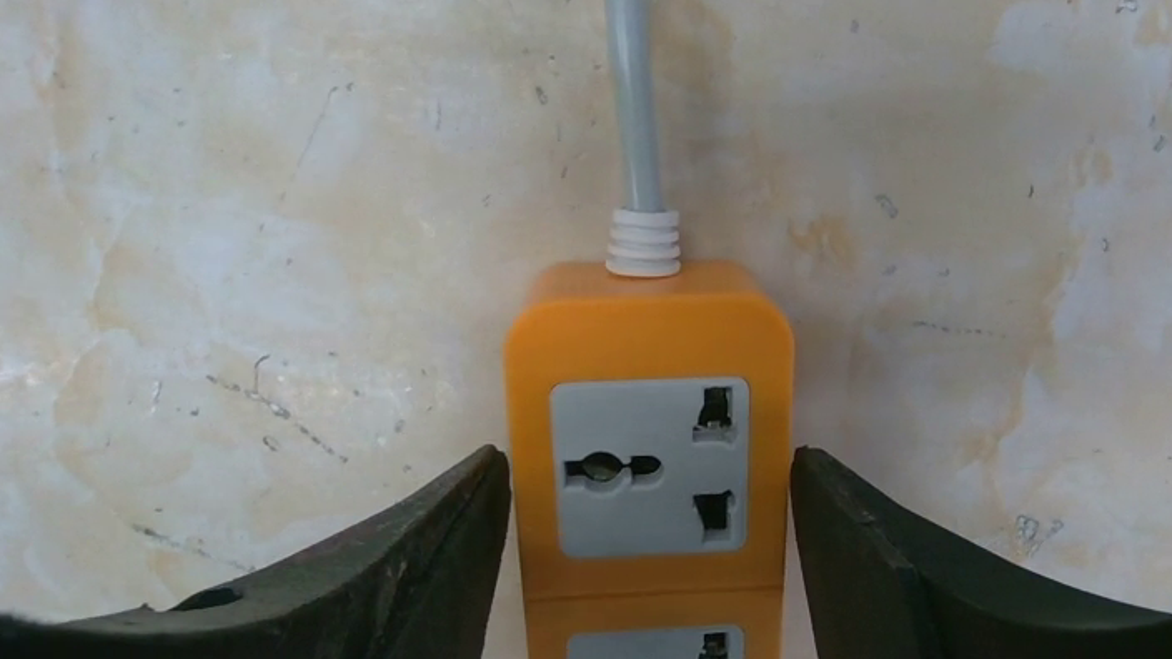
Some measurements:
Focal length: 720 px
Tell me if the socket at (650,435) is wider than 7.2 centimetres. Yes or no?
no

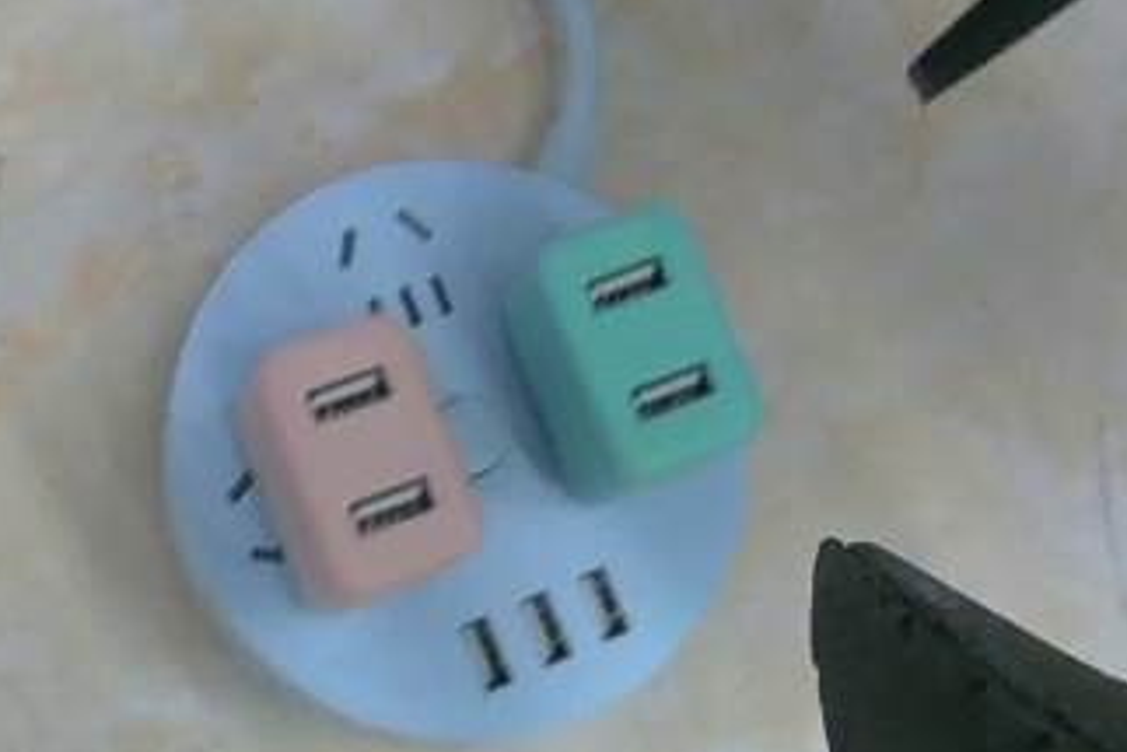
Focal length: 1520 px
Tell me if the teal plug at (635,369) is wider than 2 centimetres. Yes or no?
yes

